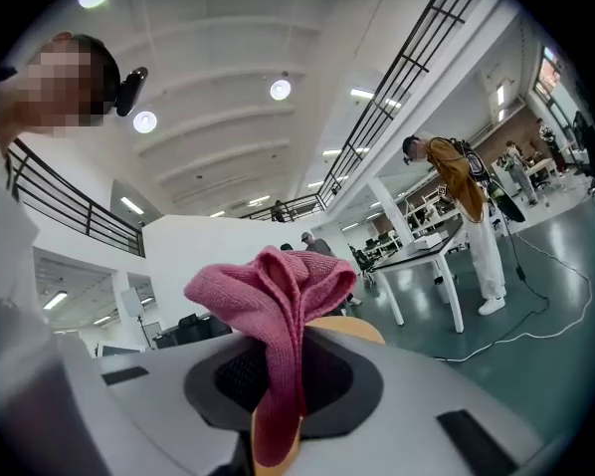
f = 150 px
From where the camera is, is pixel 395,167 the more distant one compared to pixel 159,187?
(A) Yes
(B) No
B

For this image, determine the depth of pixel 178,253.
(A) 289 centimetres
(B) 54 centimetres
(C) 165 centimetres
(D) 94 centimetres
A

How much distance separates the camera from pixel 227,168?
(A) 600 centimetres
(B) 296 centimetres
A

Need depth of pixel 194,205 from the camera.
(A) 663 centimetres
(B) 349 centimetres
A

